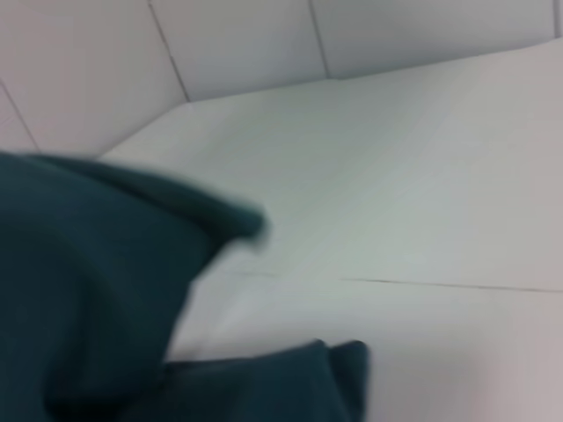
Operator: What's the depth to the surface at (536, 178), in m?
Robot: Its depth is about 0.500 m.
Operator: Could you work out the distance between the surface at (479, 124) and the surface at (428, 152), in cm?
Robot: The distance is about 7.9 cm.
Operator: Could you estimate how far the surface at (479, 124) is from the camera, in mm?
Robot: 638 mm or so.
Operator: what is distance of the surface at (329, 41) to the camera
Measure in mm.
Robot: 956 mm from the camera.
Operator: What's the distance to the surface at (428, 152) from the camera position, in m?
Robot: Looks like 0.614 m.
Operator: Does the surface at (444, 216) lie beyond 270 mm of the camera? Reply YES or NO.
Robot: YES
